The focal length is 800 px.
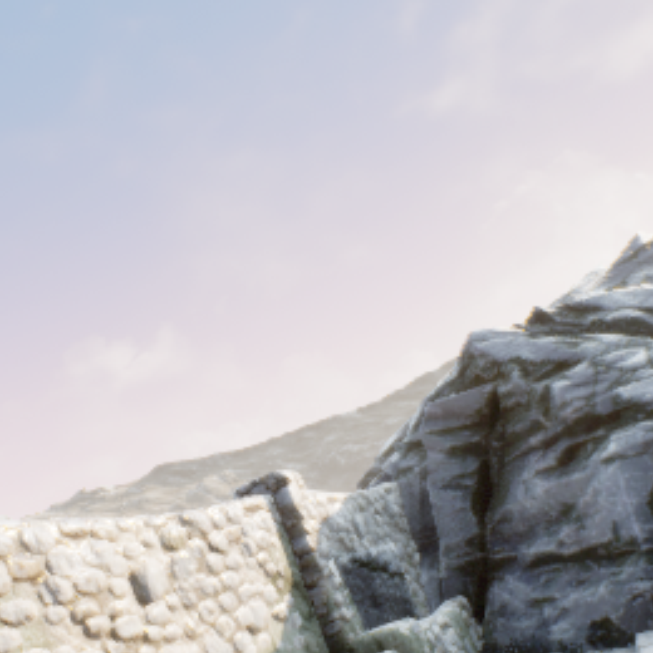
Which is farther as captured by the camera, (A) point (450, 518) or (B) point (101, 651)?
(A) point (450, 518)

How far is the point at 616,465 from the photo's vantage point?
33.2 ft

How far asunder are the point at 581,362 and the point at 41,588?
8831mm

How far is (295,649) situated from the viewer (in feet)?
26.6

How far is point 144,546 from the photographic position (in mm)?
6393

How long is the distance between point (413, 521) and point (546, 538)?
3.63m

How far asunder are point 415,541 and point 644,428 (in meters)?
5.49

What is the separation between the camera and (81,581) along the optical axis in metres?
5.45

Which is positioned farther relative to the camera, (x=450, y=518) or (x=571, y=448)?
(x=450, y=518)

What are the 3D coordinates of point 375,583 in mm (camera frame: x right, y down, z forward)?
(604, 3511, 10751)

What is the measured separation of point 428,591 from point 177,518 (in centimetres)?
766

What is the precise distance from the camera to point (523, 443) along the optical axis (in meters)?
12.1

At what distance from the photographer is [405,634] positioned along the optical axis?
839 centimetres

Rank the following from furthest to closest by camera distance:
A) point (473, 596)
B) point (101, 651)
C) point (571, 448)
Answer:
1. point (473, 596)
2. point (571, 448)
3. point (101, 651)

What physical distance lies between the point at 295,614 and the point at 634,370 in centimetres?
568

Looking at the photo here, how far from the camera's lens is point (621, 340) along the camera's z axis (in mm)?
12048

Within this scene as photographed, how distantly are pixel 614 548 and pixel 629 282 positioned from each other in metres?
9.86

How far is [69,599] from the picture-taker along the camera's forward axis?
5234 mm

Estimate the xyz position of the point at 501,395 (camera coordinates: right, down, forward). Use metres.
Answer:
(2.59, 1.13, 12.65)

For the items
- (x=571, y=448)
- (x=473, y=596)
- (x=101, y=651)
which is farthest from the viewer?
(x=473, y=596)

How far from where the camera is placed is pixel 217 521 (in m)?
7.80

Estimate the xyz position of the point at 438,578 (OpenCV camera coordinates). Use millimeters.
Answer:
(1772, 4233, 13331)
